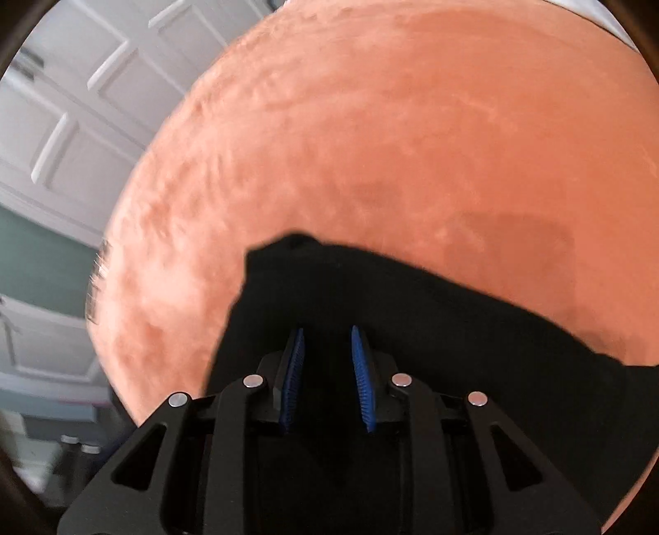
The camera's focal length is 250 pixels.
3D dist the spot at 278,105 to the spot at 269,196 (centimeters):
11.8
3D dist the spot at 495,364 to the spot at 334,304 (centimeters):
8.8
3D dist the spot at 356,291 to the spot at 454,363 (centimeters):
6.2
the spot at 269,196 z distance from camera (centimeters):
18.7
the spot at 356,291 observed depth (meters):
0.130
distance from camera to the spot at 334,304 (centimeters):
13.2
